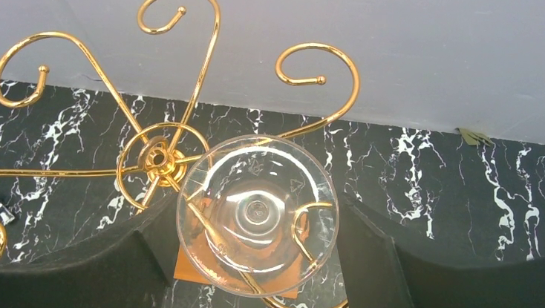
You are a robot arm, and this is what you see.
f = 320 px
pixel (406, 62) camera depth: 0.43 m
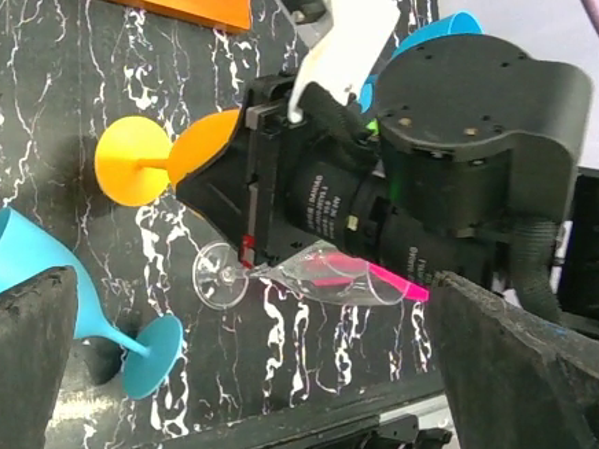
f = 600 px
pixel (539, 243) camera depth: 0.22 m
